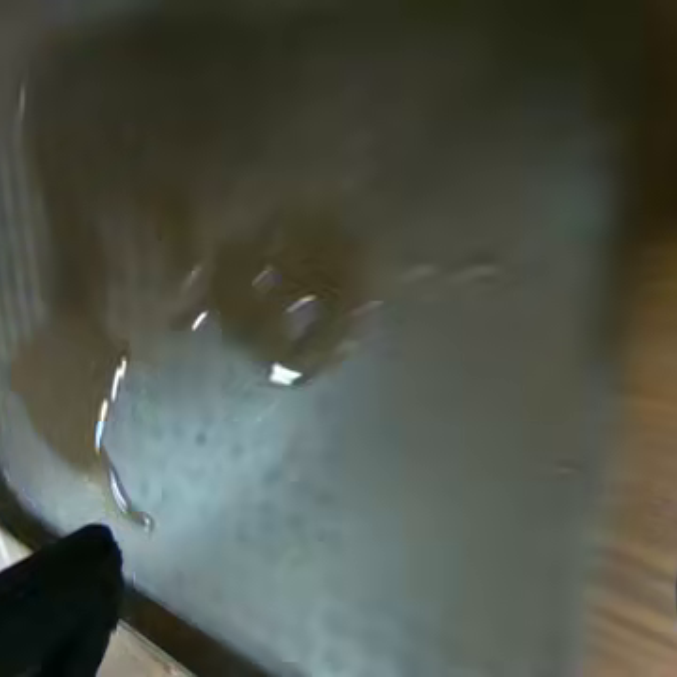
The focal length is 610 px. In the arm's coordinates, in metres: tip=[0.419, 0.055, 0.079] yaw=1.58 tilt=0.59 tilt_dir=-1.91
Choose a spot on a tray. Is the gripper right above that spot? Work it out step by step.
Tray: pixel (363, 377)
Going straight down, the gripper lands at: (570, 401)
Gap right in the picture ≈ -0.071 m
Gap up in the picture ≈ -0.005 m (measured in the arm's xy plane; from this camera angle, the point appears above the landing spot)
Picture right, in the arm's axes = (cos(yaw), sin(yaw)) = (cos(1.58), sin(1.58)) = (-0.009, 1.000)
Picture up, in the arm's axes = (-sin(yaw), cos(yaw)) = (-1.000, -0.009)
Move = gap right * picture right + gap up * picture up = -0.071 * (-0.009, 1.000) + (-0.005) * (-1.000, -0.009) = (0.006, -0.071) m
New position = tip + move = (0.419, 0.055) + (0.006, -0.071) = (0.425, -0.016) m
Distance to move = sqrt(0.006^2 + (-0.071)^2) = 0.071 m
Lined up (within 0.02 m)? 0.071 >= 0.02, so no
